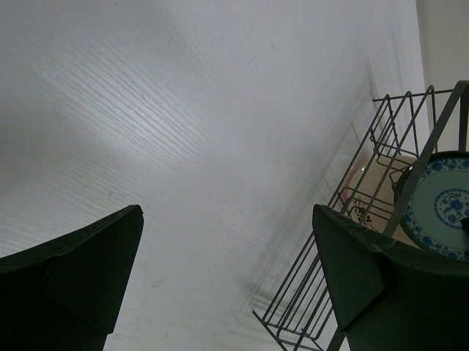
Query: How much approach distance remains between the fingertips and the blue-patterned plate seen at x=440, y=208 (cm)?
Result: 12.2 cm.
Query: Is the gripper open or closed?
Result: Open
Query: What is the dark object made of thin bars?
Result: A wire rack
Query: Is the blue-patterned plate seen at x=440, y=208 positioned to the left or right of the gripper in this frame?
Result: Right.
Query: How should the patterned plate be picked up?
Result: Grip it gently by its rim and ease it clear of the wires so it doesn't chip.
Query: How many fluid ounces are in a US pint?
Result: There are 16 US fluid ounces in a US pint.
